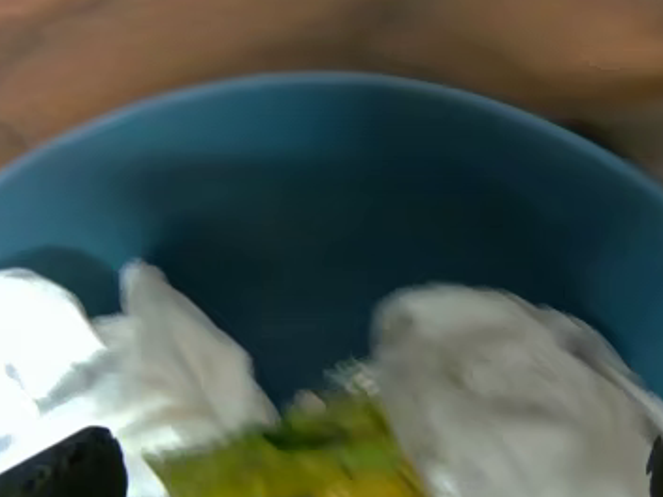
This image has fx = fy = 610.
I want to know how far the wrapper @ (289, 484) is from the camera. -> 106 millimetres
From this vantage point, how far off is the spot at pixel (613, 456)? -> 106 millimetres
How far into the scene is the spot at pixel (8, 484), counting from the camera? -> 77 millimetres
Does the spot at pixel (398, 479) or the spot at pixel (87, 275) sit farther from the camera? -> the spot at pixel (87, 275)
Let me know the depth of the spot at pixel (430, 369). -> 112 millimetres
